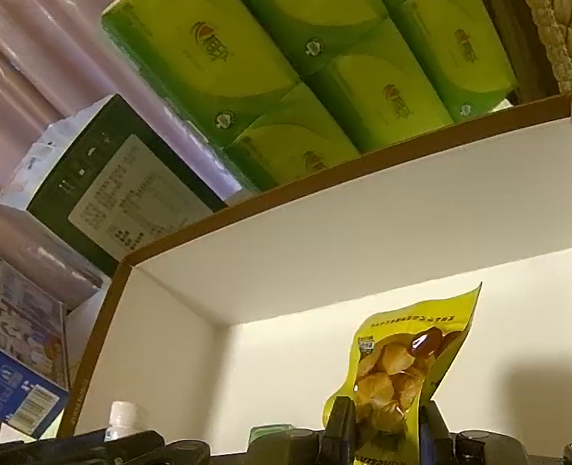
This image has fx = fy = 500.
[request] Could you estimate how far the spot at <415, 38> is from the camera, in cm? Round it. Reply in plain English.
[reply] The spot at <415, 38> sits 38 centimetres from the camera.
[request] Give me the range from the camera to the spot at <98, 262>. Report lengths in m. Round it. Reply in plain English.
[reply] Seen from the camera, the spot at <98, 262> lies at a depth of 0.43 metres.
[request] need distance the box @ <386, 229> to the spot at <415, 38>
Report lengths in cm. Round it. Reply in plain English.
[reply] The box @ <386, 229> and the spot at <415, 38> are 18 centimetres apart.
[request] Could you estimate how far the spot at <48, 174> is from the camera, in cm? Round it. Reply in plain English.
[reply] The spot at <48, 174> appears at a camera distance of 40 centimetres.
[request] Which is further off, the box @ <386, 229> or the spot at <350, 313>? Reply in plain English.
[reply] Of the box @ <386, 229> and the spot at <350, 313>, the camera is farther from the spot at <350, 313>.
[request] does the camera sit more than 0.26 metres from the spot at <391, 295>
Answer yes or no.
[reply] yes
